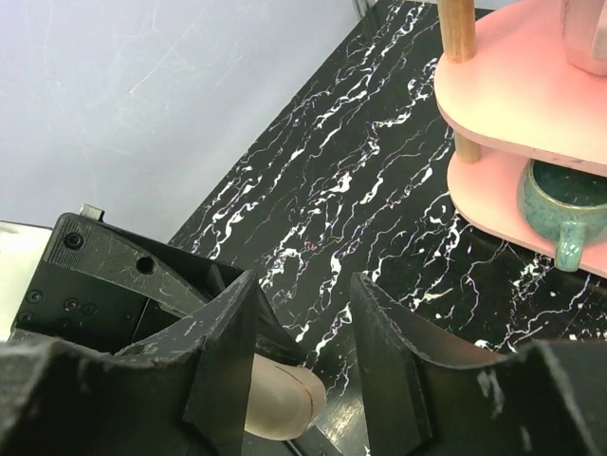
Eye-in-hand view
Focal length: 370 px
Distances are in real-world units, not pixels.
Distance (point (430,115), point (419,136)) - 43 millimetres
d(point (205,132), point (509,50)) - 530 millimetres
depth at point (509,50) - 345 millimetres
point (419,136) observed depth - 584 millimetres
